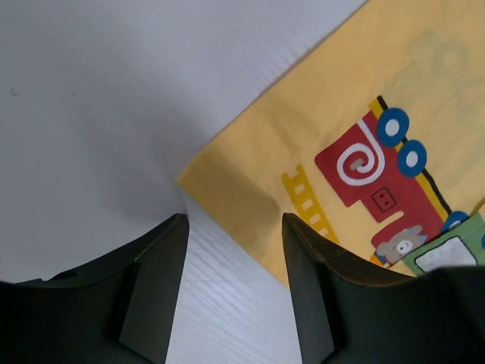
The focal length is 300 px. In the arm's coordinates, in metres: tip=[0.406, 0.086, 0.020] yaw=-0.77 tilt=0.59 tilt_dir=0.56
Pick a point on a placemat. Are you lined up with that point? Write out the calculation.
Placemat: at (303, 136)
Spot straight below the gripper: (231, 213)
Error right in the picture ≈ 0.037 m
Error up in the picture ≈ 0.040 m
Picture right, in the arm's axes = (cos(yaw), sin(yaw)) = (cos(-0.77), sin(-0.77)) = (0.718, -0.696)
Picture up, in the arm's axes = (-sin(yaw), cos(yaw)) = (0.696, 0.718)
Move = error right × picture right + error up × picture up = 0.037 × (0.718, -0.696) + 0.040 × (0.696, 0.718) = (0.054, 0.003) m
Target = tip + move = (0.406, 0.086) + (0.054, 0.003) = (0.460, 0.089) m
Distance to move = √(0.054² + 0.003²) = 0.054 m
Lined up (within 0.02 m)? 0.054 ≥ 0.02, so no
